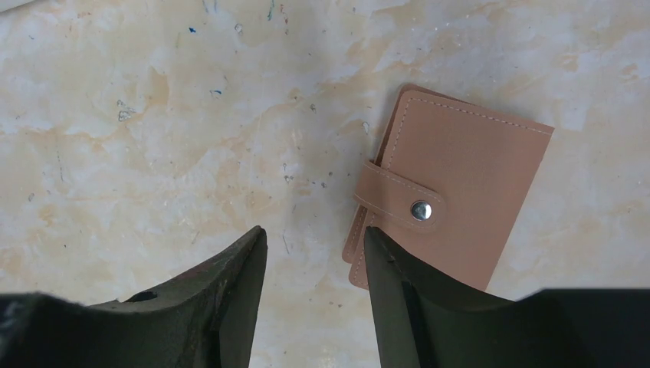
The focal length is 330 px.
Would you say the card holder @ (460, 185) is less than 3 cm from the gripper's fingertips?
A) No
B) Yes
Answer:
A)
